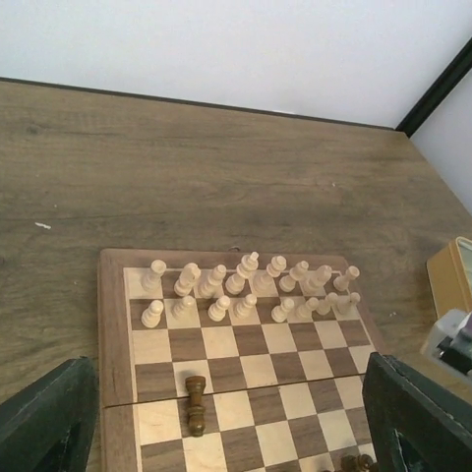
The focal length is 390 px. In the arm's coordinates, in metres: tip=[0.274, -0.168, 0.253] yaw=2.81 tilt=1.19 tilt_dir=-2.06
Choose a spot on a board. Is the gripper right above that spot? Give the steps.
Board: pixel (282, 381)
Where the gripper would land: below the image
Offset right in the image ≈ 0.129 m
Offset up in the image ≈ 0.094 m
Image right, in the arm's axes = (cos(yaw), sin(yaw)) = (cos(2.81), sin(2.81)) = (-0.946, 0.326)
Image up, in the arm's axes = (-sin(yaw), cos(yaw)) = (-0.326, -0.946)
Move = offset right · image right + offset up · image up = 0.129 · (-0.946, 0.326) + 0.094 · (-0.326, -0.946) = (-0.153, -0.047) m
New position = tip + move = (0.274, -0.168) + (-0.153, -0.047) = (0.121, -0.215) m
Length of the move = √((-0.153)² + (-0.047)²) = 0.160 m
Lined up (within 0.02 m)? 0.160 ≥ 0.02, so no
